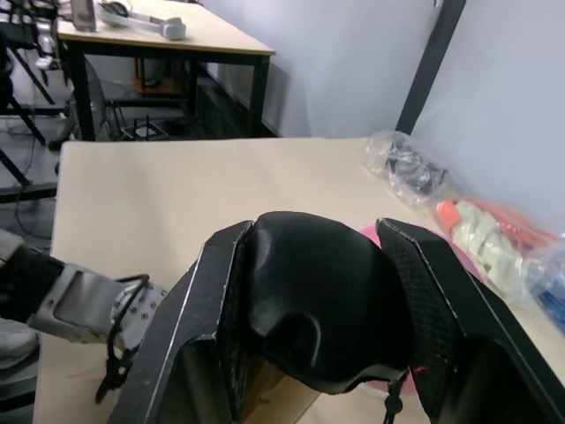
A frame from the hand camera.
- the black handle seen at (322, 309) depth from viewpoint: 2.7 inches
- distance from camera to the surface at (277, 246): 3.1 inches
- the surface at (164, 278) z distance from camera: 18.0 inches
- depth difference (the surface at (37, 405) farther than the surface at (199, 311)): 9.7 inches
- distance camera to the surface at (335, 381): 2.5 inches
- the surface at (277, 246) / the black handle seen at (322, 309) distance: 0.7 inches
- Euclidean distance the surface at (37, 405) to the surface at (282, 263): 14.2 inches
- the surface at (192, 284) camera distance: 2.6 inches
